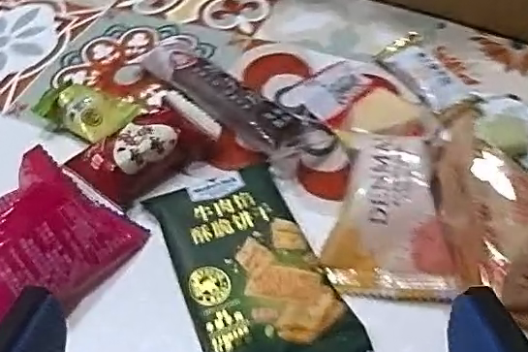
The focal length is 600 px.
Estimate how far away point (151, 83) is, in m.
0.29
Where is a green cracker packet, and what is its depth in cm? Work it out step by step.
Location: (272, 323)
Edges: (188, 307), (317, 258)
Apparent size = √((317 − 188)² + (307 − 258)²) = 138 px
True size ≈ 4.6 cm
Distance = focal length × true size ÷ apparent size = 600 × 4.6 ÷ 138 = 20.0 cm
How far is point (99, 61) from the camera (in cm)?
30.1
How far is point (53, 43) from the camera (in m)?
0.32
